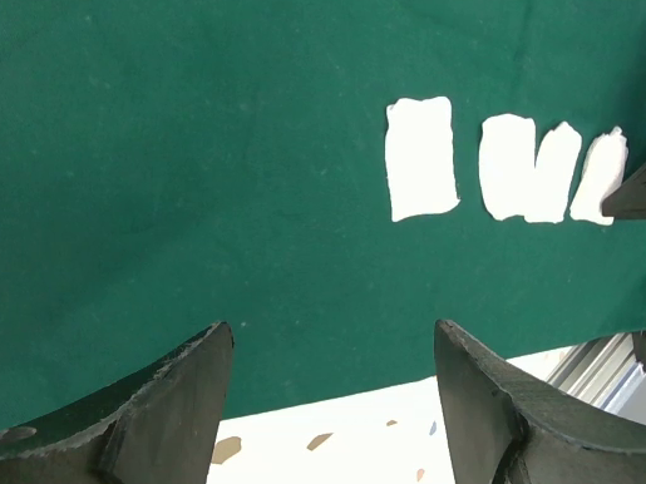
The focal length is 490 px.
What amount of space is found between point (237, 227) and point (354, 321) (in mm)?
91

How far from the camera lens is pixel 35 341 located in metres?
0.204

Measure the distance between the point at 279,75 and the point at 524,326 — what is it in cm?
26.6

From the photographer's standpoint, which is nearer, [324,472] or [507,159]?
[324,472]

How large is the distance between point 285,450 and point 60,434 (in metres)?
0.223

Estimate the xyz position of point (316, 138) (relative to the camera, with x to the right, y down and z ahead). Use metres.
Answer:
(-0.003, -0.053, 0.251)

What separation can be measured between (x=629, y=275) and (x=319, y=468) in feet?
1.121

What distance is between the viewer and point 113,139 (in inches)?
8.07

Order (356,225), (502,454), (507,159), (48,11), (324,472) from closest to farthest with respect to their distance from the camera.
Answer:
1. (502,454)
2. (48,11)
3. (356,225)
4. (324,472)
5. (507,159)

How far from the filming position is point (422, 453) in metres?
0.338

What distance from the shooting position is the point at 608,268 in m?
0.419

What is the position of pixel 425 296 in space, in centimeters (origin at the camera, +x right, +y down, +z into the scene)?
(6.6, 3.5, 30.9)

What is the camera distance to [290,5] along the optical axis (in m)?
0.231

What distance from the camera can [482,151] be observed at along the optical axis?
1.019 feet

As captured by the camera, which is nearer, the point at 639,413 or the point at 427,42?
the point at 427,42

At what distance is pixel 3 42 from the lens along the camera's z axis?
0.182m

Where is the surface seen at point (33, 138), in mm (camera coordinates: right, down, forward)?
(-109, -39, 192)

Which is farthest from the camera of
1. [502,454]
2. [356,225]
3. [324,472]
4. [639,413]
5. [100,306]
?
[639,413]

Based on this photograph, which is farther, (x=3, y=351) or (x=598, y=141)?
(x=598, y=141)

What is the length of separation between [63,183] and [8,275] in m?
0.041

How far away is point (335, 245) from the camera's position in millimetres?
268

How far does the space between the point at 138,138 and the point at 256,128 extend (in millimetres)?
53

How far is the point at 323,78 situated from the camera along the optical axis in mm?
246
